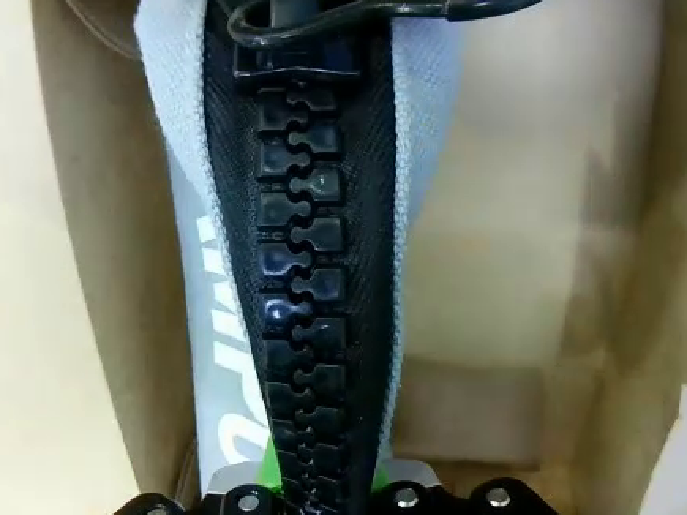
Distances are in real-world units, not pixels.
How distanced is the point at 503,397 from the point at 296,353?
7.66 inches

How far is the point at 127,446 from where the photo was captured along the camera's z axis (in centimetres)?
18.2

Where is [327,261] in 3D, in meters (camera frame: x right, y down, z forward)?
(-0.002, 0.001, 0.088)

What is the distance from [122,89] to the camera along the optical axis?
0.168 metres

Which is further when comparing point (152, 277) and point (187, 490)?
point (187, 490)

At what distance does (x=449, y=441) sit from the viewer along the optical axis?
27.1 cm

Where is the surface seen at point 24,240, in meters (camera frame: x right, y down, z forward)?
(-0.091, -0.006, 0.147)

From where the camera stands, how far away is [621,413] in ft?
0.689

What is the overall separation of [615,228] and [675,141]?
5.2 cm

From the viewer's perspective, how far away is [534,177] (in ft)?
0.698

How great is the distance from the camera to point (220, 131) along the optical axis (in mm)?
88

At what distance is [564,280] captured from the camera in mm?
230

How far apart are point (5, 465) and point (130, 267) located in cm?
9.2

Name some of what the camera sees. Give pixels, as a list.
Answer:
- grey pouch (179,184)

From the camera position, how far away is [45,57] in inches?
5.08

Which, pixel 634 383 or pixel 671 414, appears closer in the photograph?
pixel 671 414

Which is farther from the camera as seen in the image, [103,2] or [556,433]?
[556,433]

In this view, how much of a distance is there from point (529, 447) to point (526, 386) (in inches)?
1.59
